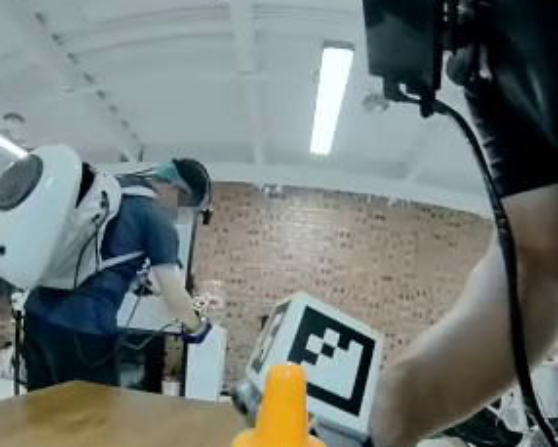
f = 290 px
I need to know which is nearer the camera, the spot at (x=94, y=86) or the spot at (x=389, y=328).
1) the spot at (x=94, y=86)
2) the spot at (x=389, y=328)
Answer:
1
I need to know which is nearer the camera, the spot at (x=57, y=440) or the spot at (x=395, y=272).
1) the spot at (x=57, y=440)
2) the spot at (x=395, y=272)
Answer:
1
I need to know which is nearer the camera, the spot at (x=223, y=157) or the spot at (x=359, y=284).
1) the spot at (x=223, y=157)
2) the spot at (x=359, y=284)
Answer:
2
